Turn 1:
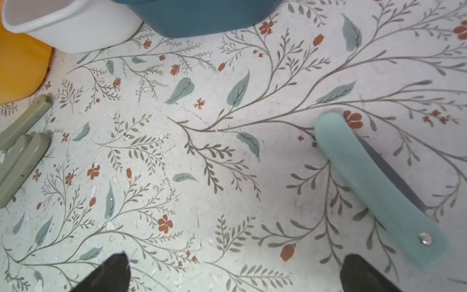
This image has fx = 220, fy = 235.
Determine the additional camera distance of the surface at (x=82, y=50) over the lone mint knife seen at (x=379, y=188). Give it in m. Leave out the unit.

0.138

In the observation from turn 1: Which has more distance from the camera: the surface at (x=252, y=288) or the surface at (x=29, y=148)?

surface at (x=29, y=148)

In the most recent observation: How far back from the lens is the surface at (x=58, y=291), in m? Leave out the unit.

0.219

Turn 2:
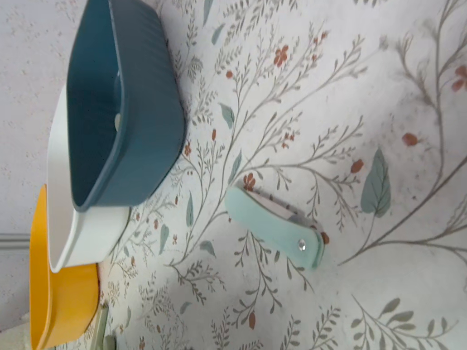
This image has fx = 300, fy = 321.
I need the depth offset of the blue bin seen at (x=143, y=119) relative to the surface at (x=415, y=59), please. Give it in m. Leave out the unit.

0.146

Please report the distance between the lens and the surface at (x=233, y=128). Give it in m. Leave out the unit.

0.263

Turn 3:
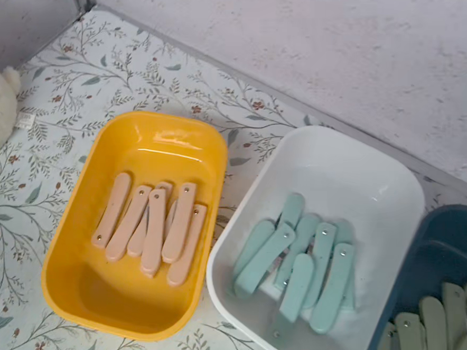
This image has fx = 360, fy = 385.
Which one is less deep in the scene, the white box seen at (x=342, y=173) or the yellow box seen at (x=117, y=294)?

yellow box

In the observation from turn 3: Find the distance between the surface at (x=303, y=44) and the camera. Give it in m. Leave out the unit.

0.515

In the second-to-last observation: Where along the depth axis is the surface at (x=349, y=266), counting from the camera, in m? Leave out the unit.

0.158

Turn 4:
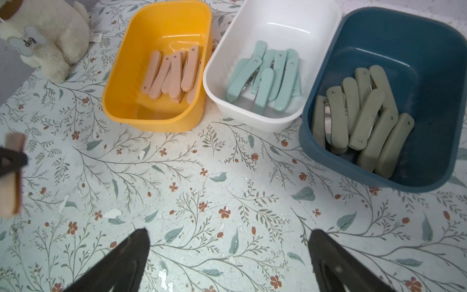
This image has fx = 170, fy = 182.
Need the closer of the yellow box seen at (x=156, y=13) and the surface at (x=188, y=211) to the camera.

surface at (x=188, y=211)

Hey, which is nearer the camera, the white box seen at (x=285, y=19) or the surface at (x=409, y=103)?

surface at (x=409, y=103)

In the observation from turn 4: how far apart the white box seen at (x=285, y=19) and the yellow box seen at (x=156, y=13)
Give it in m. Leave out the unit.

0.262

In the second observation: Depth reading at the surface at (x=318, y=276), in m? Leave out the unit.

0.174

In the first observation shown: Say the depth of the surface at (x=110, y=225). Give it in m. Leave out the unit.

0.214

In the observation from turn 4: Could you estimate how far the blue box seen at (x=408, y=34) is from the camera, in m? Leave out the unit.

0.268

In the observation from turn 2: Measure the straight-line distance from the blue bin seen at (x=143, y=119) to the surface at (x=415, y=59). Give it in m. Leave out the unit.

0.222

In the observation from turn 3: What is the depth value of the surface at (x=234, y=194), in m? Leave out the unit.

0.474

